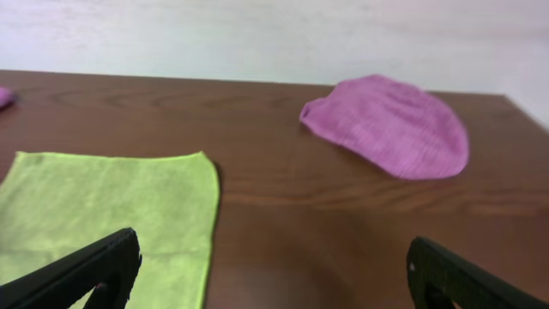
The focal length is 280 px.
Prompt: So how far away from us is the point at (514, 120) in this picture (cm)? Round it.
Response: 58

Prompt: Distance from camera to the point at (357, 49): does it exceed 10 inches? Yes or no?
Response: yes

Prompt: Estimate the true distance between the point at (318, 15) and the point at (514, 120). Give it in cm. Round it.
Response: 46

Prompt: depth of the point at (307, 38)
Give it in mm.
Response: 602

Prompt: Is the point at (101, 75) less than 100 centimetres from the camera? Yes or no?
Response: yes

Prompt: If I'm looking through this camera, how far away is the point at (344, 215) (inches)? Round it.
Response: 15

